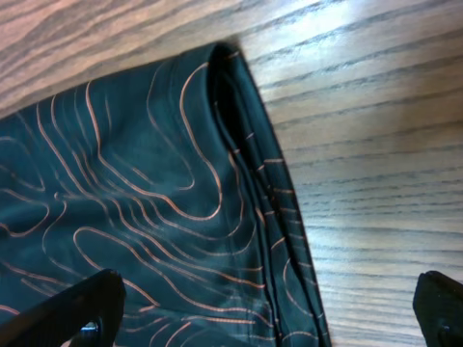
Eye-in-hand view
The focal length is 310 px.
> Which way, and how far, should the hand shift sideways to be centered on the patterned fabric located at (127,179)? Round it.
0.08 m to the left
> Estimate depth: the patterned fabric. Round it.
0.17 m
